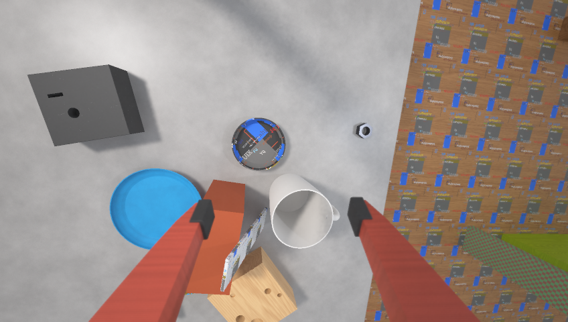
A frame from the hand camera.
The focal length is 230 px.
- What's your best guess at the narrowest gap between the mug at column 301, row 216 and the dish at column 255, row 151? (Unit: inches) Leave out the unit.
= 1.0
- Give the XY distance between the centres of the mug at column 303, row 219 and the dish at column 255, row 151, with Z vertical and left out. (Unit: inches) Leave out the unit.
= 4.5
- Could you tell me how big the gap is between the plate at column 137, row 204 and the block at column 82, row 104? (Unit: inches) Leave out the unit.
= 2.4
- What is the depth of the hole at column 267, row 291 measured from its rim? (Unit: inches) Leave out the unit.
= 0.4
